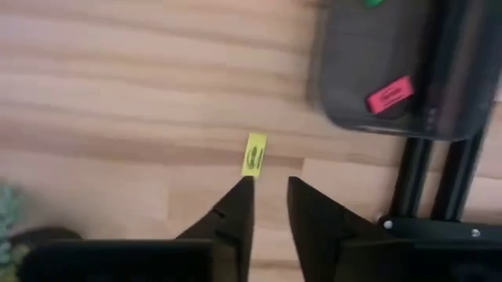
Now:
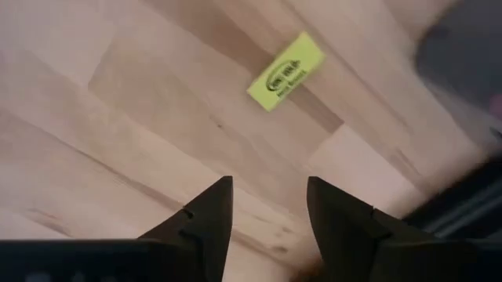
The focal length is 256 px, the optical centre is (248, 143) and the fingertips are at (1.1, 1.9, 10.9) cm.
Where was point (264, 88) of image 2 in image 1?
[248, 169]
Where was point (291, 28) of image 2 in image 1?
[242, 134]
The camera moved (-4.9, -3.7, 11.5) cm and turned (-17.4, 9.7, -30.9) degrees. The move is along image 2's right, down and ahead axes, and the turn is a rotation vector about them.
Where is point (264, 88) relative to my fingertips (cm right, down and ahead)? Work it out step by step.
In image 1: (248, 169)
Lens distortion: small
With the camera's turn undone = (248, 169) rotated by (17.4, -9.7, 30.9) degrees = (213, 78)
Disparity in x = 213 - 264 = -51 px
Pixels from centre = 213 - 248 = -35 px
Depth = (focal length · move right - pixels from centre · move ahead) / disparity = (256 · (-4.9) - (-35) · 11.5) / (-51) = (-1254.4 - (-402.5)) / (-51) = -851.9 / (-51) = 16.7 cm
Right of the camera = (x - centre x) · depth / focal length = (264 - 248) · 16.7 / 256 = 1.0 cm
Down from the camera = (y - centre y) · depth / focal length = (88 - 143) · 16.7 / 256 = -3.6 cm
From the fingertips = (right, down, depth) - fingertips = (1.0, -3.6, 16.7) - (1.1, 1.9, 10.9) = (-0.1, -5.5, 5.8) cm
If I closed now, would that point be between the fingertips? no
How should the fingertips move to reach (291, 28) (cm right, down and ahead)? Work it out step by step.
In image 1: (242, 134)
Lens distortion: small
With the camera's turn undone = (242, 134) rotated by (17.4, -9.7, 30.9) degrees = (226, 42)
Disparity in x = 226 - 291 = -65 px
Pixels from centre = 226 - 248 = -22 px
Depth = (focal length · move right - pixels from centre · move ahead) / disparity = (256 · (-4.9) - (-22) · 11.5) / (-65) = (-1254.4 - (-253)) / (-65) = -1001.4 / (-65) = 15.4 cm
Right of the camera = (x - centre x) · depth / focal length = (291 - 248) · 15.4 / 256 = 2.6 cm
Down from the camera = (y - centre y) · depth / focal length = (28 - 143) · 15.4 / 256 = -6.9 cm
From the fingertips = (right, down, depth) - fingertips = (2.6, -6.9, 15.4) - (1.1, 1.9, 10.9) = (1.5, -8.8, 4.5) cm
If I closed now, would that point be between the fingertips? no
